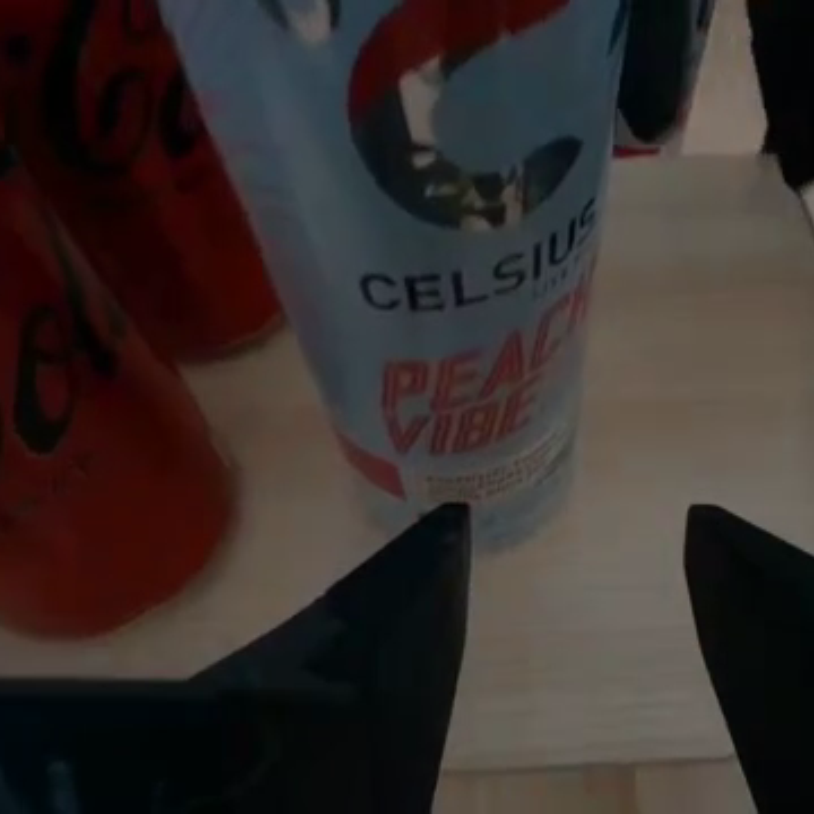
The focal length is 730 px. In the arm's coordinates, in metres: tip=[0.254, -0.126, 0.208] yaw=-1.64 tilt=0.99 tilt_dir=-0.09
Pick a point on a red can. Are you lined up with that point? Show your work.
Red can: at (172, 261)
Where the gripper would land if lowered vertically: (555, 685)
Gap right in the image ≈ -0.097 m
Gap up in the image ≈ 0.093 m
Image right, in the arm's axes = (cos(yaw), sin(yaw)) = (cos(-1.64), sin(-1.64)) = (-0.069, -0.998)
Image up, in the arm's axes = (-sin(yaw), cos(yaw)) = (0.998, -0.069)
Move = gap right × image right + gap up × image up = -0.097 × (-0.069, -0.998) + 0.093 × (0.998, -0.069) = (0.100, 0.090) m
New position = tip + move = (0.254, -0.126) + (0.100, 0.090) = (0.354, -0.036) m
Distance to move = √(0.100² + 0.090²) = 0.135 m
Lined up (within 0.02 m)? 0.135 ≥ 0.02, so no
